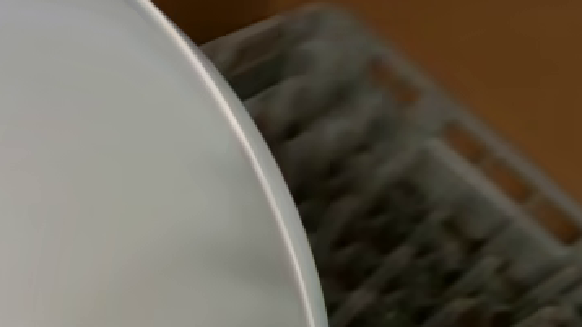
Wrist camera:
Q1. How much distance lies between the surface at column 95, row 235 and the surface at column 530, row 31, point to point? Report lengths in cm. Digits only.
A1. 38.5

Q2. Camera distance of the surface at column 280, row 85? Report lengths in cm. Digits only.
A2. 50.4

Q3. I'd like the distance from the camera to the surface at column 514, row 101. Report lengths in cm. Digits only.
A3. 43.4

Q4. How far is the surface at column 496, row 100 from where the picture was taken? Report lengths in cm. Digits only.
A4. 44.4

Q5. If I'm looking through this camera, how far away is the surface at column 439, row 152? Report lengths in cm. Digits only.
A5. 48.0

